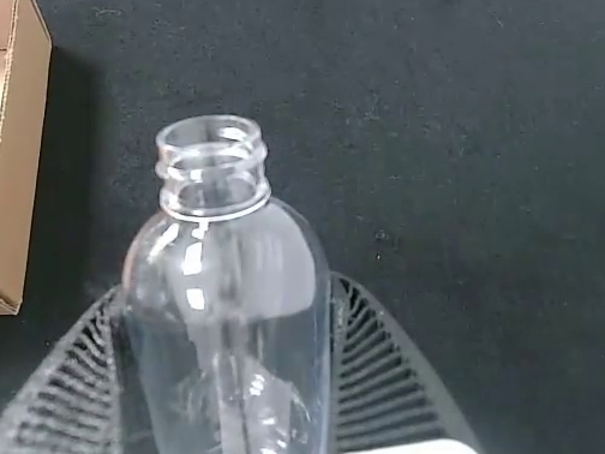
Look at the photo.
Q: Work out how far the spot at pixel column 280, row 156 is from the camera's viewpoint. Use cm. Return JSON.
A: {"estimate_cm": 27.0}
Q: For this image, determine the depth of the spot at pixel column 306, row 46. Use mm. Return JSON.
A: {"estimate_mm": 298}
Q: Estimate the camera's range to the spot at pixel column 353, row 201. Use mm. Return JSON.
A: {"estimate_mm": 262}
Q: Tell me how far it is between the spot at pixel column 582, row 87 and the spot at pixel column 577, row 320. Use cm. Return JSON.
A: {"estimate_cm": 12.6}
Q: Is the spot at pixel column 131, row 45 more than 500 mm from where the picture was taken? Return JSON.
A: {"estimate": false}
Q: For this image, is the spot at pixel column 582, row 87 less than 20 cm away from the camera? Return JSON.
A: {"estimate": false}
